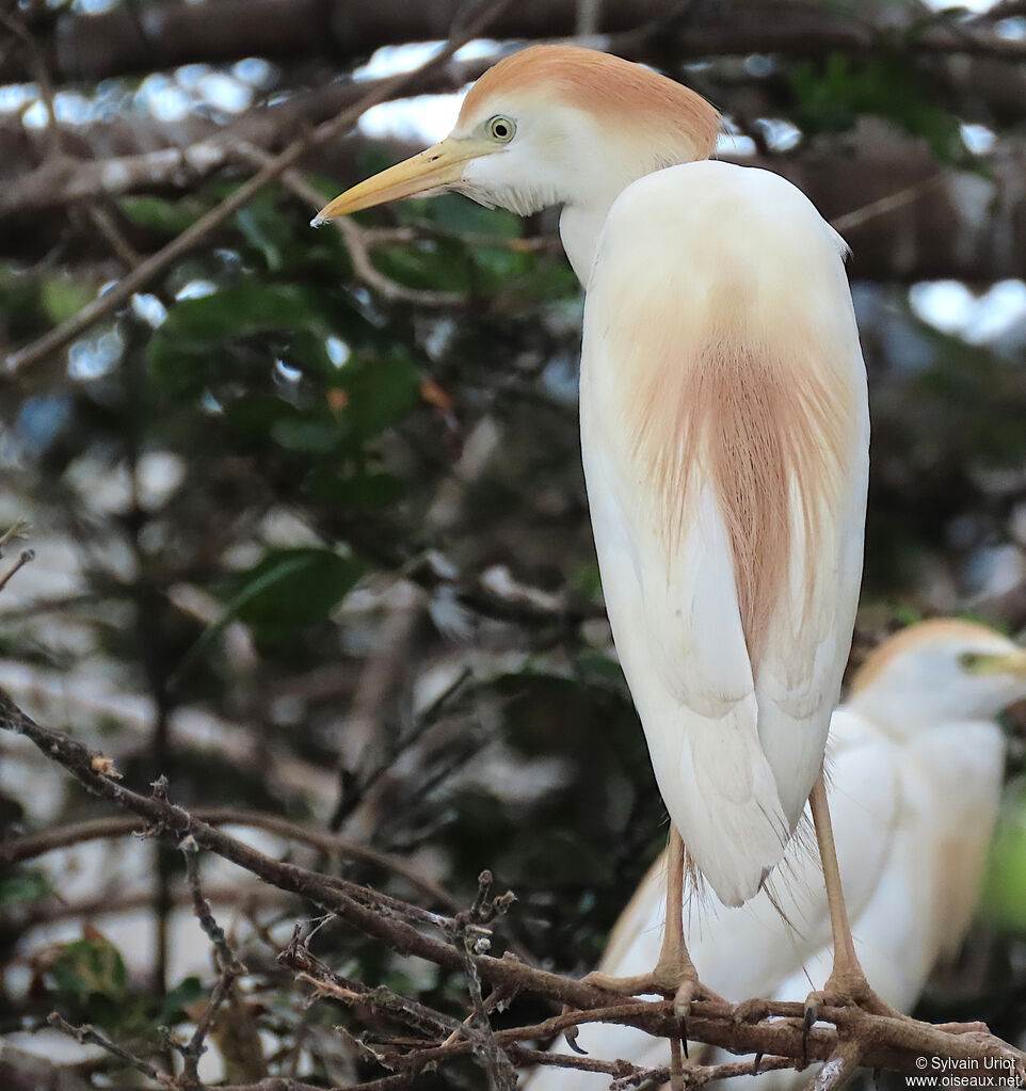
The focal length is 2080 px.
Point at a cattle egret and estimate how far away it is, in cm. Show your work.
Pixel: (693, 438)
Edges: (595, 52), (844, 995)
Size in pixels = sqrt((844 - 595)^2 + (995 - 52)^2) = 975 px
True size ≈ 33.0 cm
Depth = focal length * true size / size in pixels = 2080 * 33.0 / 975 = 70.4 cm
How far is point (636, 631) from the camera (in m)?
0.693
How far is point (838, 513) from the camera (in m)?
0.703
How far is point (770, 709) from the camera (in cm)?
67.5
